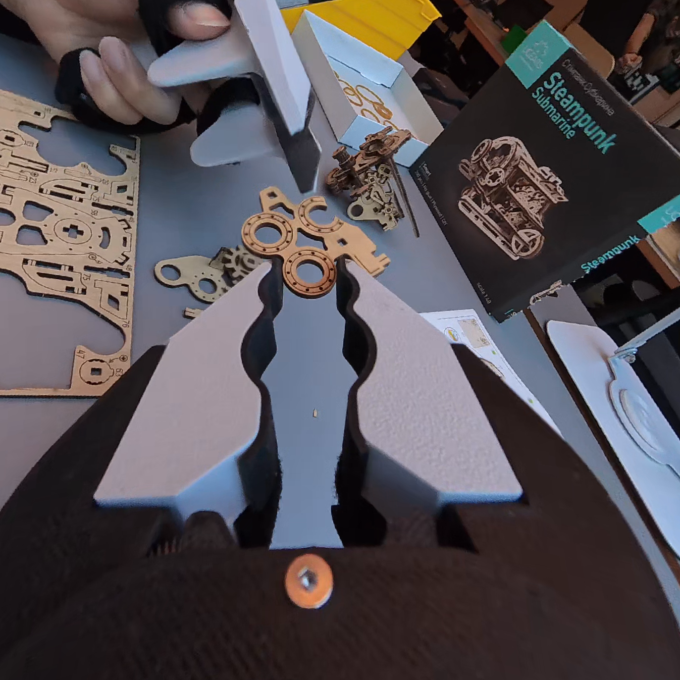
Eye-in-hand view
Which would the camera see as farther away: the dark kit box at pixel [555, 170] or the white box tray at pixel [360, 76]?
white box tray

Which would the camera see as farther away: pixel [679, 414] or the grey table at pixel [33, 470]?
pixel [679, 414]

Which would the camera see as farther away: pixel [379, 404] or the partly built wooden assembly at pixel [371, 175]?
partly built wooden assembly at pixel [371, 175]

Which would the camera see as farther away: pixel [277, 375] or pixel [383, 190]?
pixel [383, 190]

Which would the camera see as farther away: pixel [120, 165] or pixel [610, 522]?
pixel [120, 165]

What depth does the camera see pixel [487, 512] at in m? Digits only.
0.066

